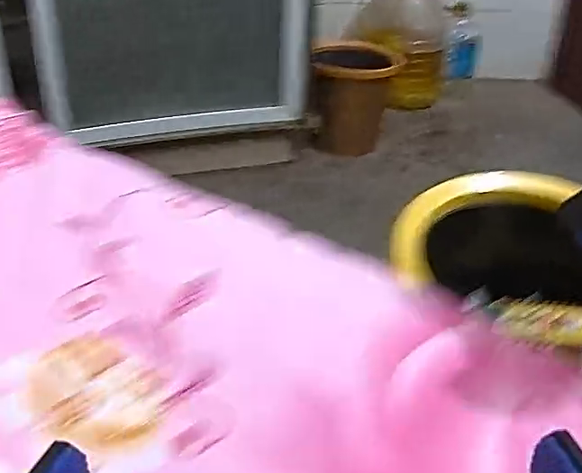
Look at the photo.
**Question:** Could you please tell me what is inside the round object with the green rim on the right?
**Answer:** The rim of that round object is actually yellow, and its inside looks black.

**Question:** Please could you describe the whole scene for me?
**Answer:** A pink surface with a printed pattern fills much of the foreground, blurred by motion, and dark blue tips show at the bottom corners. To the right is a round object with a yellow rim and a dark interior. Behind, on a grey floor, are a light-framed panel, a brown pot-like container, a large clear container of yellowish liquid and a bottle with blue on it near a pale wall.

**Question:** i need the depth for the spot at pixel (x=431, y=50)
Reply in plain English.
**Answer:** Seen from the camera, the spot at pixel (x=431, y=50) lies at a depth of 169.0 cm.

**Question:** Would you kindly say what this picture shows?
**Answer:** The picture shows a blurry view over a pink patterned surface, with containers and a framed panel standing on a grey floor beyond it.

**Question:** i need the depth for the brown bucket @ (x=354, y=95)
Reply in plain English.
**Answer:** Looking through the camera, the brown bucket @ (x=354, y=95) is about 139.5 cm away.

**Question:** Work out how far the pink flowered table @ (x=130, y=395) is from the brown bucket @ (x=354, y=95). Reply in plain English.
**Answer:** Going straight from the pink flowered table @ (x=130, y=395) to the brown bucket @ (x=354, y=95) covers 124.5 cm.

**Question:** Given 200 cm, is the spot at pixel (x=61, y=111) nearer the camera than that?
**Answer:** Yes.

